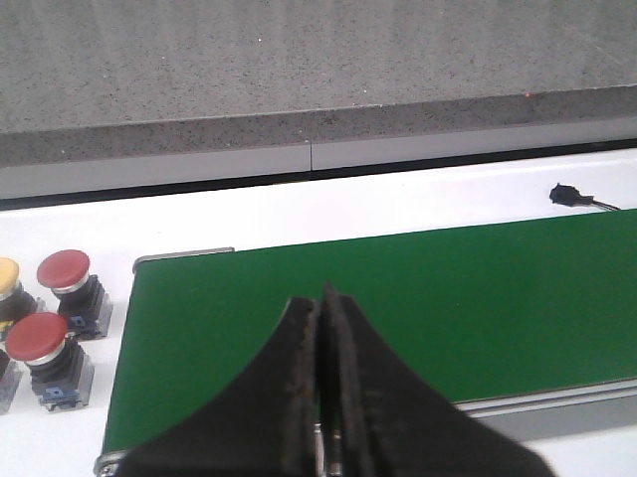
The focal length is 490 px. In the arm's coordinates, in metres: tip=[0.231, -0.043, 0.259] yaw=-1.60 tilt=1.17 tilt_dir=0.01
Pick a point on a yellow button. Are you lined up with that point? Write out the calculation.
Yellow button: at (10, 268)
Spot straight below the gripper: below the picture
Offset right in the picture ≈ -0.247 m
Offset up in the picture ≈ 0.186 m
Picture right, in the arm's axes = (cos(yaw), sin(yaw)) = (cos(-1.60), sin(-1.60)) = (-0.029, -1.000)
Picture up, in the arm's axes = (-sin(yaw), cos(yaw)) = (1.000, -0.029)
Move = offset right × picture right + offset up × picture up = -0.247 × (-0.029, -1.000) + 0.186 × (1.000, -0.029) = (0.193, 0.242) m
Target = tip + move = (0.231, -0.043) + (0.193, 0.242) = (0.424, 0.199) m
Distance to move = √(0.193² + 0.242²) = 0.310 m
Lined up (within 0.02 m)? 0.310 ≥ 0.02, so no
